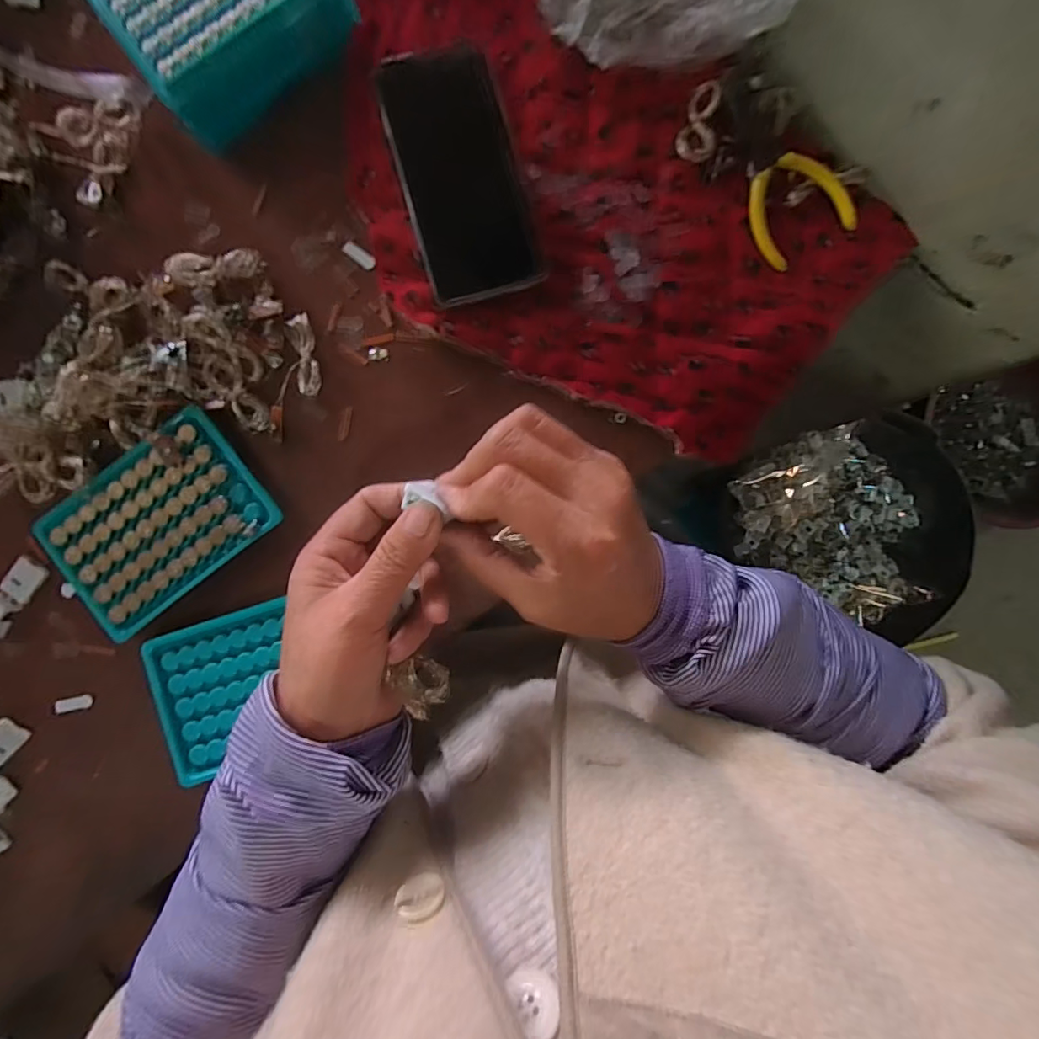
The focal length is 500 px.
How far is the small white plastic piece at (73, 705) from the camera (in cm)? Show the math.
Edges: (53, 708), (93, 700)
True span parallel to the image plane ≈ 2.7 cm
Span in pixels = √((93 - 53)² + (708 - 700)²) = 41 px
Depth = focal length · true span / span in pixels = 500 · 2.7 / 41 = 32.9 cm
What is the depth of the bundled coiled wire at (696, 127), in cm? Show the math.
Edges: (718, 82), (689, 162)
True span parallel to the image plane ≈ 5.6 cm
Span in pixels = √((718 - 689)² + (162 - 82)²) = 85 px
Depth = focal length · true span / span in pixels = 500 · 5.6 / 85 = 32.9 cm
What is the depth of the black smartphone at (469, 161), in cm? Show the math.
Edges: (426, 51), (493, 298)
True span parallel to the image plane ≈ 16.7 cm
Span in pixels = √((493 - 426)² + (298 - 51)²) = 256 px
Depth = focal length · true span / span in pixels = 500 · 16.7 / 256 = 32.6 cm
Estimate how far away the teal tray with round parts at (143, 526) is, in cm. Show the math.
Edges: (72, 590), (241, 460)
True span parallel to the image plane ≈ 13.7 cm
Span in pixels = √((241 - 72)² + (590 - 460)²) = 213 px
Depth = focal length · true span / span in pixels = 500 · 13.7 / 213 = 32.2 cm
